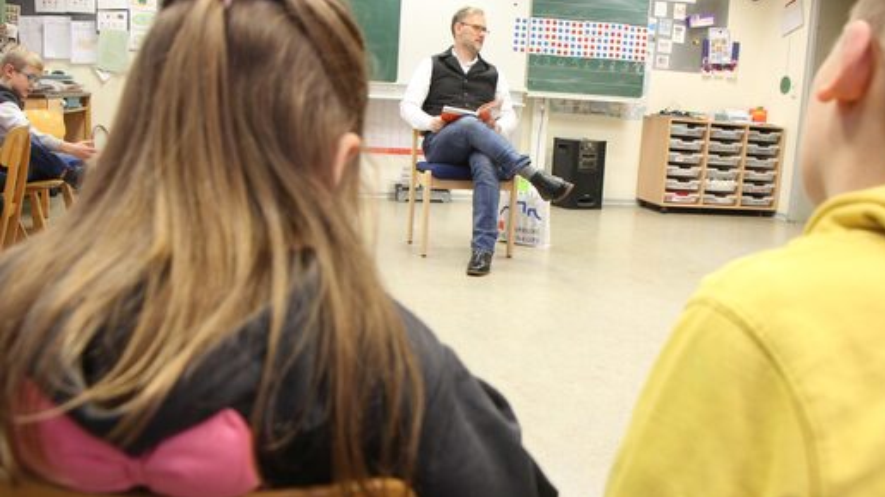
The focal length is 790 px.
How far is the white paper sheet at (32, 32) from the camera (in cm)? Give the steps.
Endpoints: (37, 15), (36, 53)
Actual size ≈ 25.4 cm
Apparent size = √((37 - 36)² + (53 - 15)²) = 38 px
Depth = focal length × actual size / apparent size = 790 × 25.4 / 38 = 528.1 cm
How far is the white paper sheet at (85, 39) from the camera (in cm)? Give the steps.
Endpoints: (83, 20), (83, 64)
Actual size ≈ 29.5 cm
Apparent size = 64 - 20 = 44 px
Depth = focal length × actual size / apparent size = 790 × 29.5 / 44 = 529.7 cm
